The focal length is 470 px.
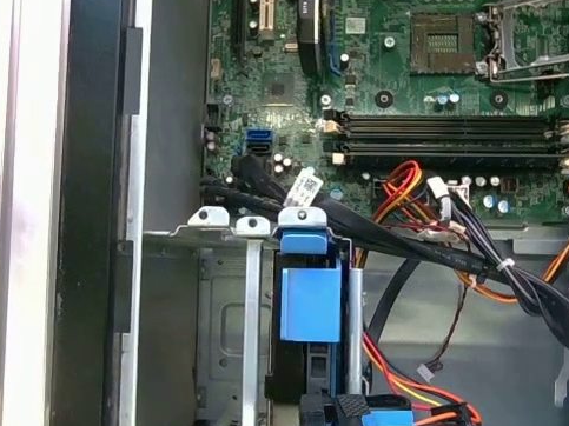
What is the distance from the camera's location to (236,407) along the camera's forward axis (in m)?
0.312

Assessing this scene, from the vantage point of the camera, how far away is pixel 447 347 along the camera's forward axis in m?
0.307

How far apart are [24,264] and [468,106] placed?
0.332 m

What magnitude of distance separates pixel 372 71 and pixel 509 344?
20.5 cm

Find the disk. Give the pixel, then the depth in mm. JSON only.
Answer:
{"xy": [311, 304], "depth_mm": 165}

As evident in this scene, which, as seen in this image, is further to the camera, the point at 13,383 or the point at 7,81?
the point at 7,81

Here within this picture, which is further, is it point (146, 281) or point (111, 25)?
point (146, 281)

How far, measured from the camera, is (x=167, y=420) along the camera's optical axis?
24.7 centimetres

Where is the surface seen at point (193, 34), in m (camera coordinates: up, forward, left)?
(0.111, 0.298, 0.056)

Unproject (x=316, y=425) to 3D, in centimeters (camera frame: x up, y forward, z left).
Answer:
(-6.1, 13.0, -0.9)

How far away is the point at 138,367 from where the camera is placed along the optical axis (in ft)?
0.529

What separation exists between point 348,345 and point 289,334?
2.4cm

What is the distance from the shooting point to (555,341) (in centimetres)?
30.0

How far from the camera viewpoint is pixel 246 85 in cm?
32.3

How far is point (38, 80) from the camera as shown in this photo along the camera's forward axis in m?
0.358

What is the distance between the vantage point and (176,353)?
10.59 inches

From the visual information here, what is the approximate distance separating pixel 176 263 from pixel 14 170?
0.169 m
